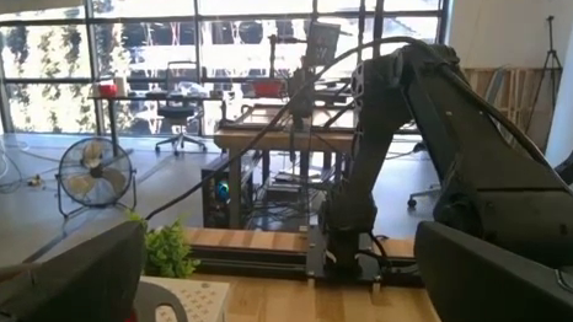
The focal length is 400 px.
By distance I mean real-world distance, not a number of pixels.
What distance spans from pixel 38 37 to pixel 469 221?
5.48 m

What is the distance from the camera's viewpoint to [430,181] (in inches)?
146.95

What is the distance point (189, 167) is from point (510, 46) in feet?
11.18

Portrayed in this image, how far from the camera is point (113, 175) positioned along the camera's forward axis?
303.9 cm

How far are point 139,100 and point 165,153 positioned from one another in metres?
0.68

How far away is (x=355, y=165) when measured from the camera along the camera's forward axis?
563 mm

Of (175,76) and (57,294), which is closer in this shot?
(57,294)

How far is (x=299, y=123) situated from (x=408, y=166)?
8.146 feet

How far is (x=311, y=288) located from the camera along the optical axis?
26.07 inches

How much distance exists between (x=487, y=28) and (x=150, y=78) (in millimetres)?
3585

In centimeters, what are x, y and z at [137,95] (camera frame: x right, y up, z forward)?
(-168.6, 74.3, 436.3)

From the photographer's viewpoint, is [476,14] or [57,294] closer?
[57,294]

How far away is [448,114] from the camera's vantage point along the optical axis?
30.3 centimetres

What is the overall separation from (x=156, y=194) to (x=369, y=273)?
292.0cm

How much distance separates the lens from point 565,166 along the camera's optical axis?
2.055 feet

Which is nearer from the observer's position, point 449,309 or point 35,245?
point 449,309

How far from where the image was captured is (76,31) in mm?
4478

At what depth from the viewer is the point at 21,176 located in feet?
11.71

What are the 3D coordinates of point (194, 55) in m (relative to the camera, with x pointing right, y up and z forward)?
(-1.048, 1.196, 4.475)

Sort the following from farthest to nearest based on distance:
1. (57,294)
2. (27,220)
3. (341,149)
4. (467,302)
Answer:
(27,220), (341,149), (467,302), (57,294)

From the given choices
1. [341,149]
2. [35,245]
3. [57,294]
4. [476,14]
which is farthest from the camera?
[476,14]

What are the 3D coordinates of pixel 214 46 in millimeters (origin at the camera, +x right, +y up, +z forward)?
(-815, 1292, 4443)

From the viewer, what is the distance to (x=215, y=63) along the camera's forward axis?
4473mm
